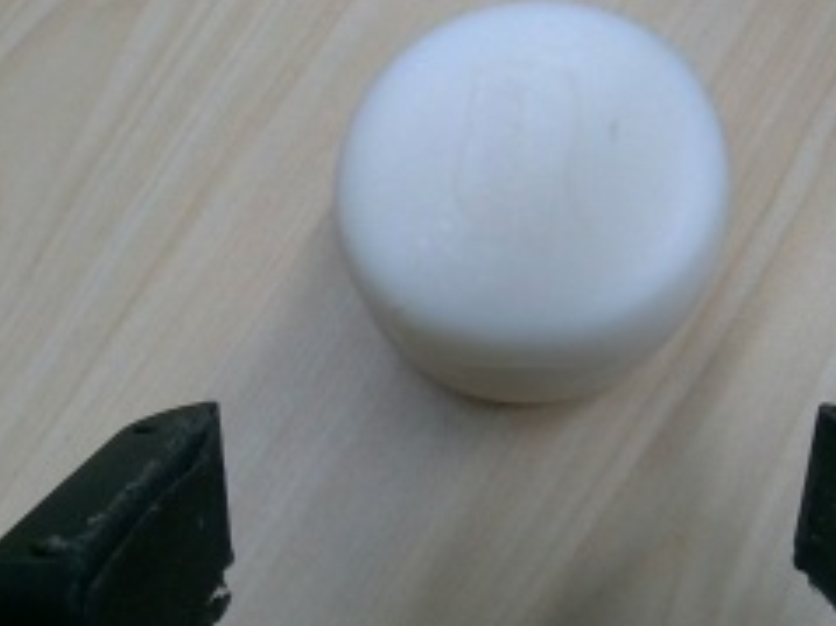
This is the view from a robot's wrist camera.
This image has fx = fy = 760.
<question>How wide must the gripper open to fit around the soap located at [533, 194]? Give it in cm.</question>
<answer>It's about 6.3 cm across.</answer>
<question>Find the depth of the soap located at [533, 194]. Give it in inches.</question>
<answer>Somewhere near 4.6 in.</answer>
